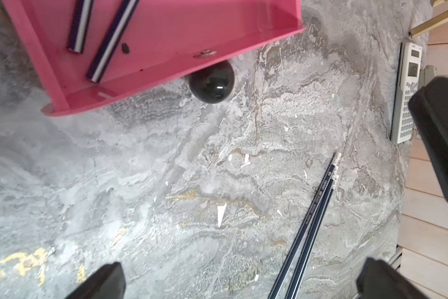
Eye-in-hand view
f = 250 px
- Along the gripper's pointing direction, how far is the fingertip plane from the dark pencil seen at (336, 156)? [centimeters]
- 22.1 centimetres.
- What's the sideways correction so the jaws line up with the dark pencil seen at (336, 156)? [centimeters]
- 12.5 centimetres right.
